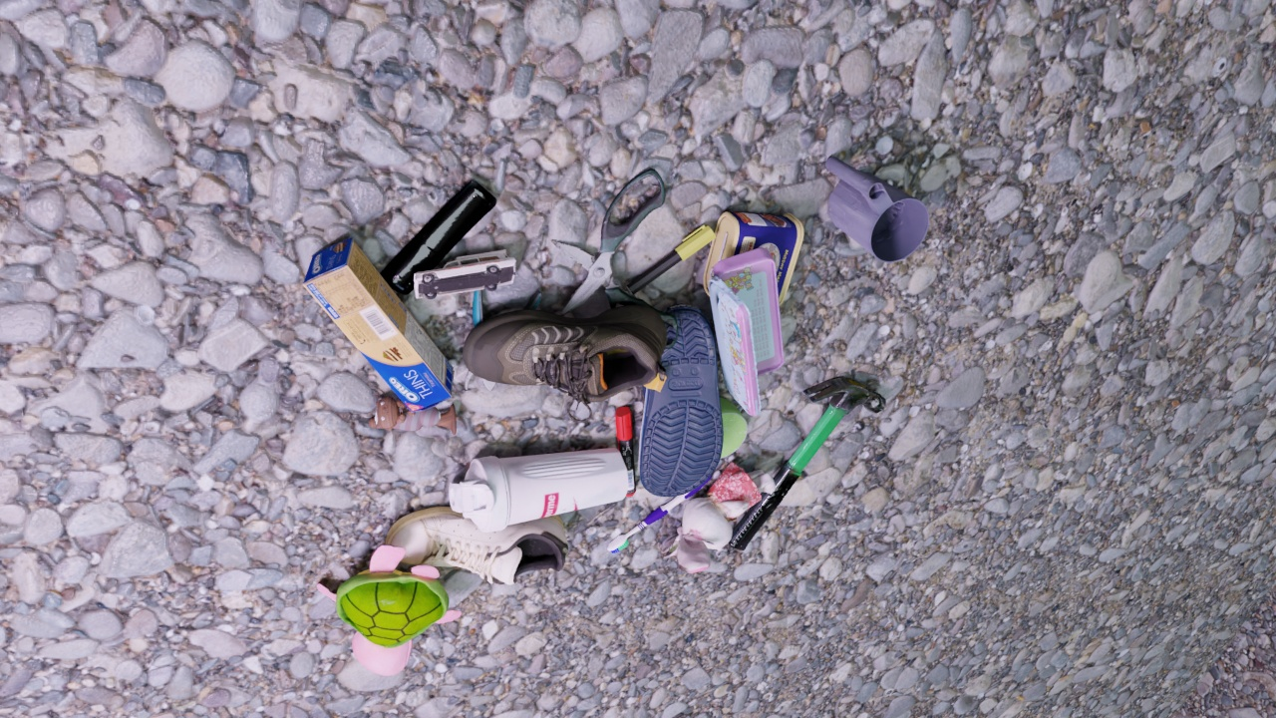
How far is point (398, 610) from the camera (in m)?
1.14
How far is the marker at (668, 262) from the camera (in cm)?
111.4
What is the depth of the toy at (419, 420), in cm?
108.0
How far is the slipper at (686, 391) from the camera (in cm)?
118.5
